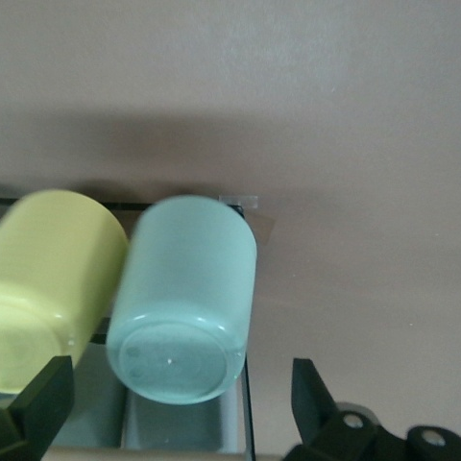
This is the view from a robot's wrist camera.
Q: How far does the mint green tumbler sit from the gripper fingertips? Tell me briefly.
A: 0.033 m, roughly.
